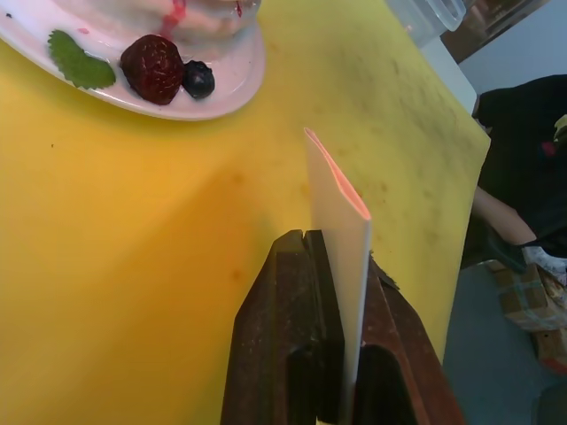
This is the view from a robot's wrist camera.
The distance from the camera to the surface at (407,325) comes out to 5.7 cm.
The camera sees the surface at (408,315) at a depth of 5.8 cm.
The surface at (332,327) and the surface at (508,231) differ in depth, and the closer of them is the surface at (332,327).
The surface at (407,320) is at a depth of 5.7 cm.
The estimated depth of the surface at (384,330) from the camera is 5.2 cm.
